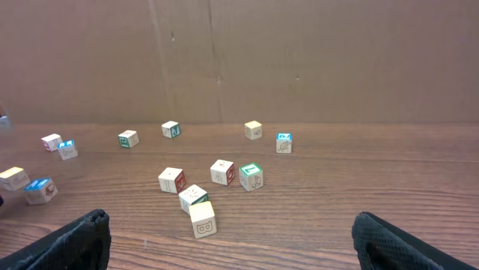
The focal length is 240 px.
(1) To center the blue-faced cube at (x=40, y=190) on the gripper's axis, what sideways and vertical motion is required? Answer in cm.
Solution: 32.2 left, 17.6 down
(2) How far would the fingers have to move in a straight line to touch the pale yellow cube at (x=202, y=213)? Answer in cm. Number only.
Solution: 23.3
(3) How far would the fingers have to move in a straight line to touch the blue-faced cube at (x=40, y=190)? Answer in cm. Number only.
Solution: 44.1
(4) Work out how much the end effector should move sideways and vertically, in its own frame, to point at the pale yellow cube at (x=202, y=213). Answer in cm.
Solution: 4.6 left, 15.2 down
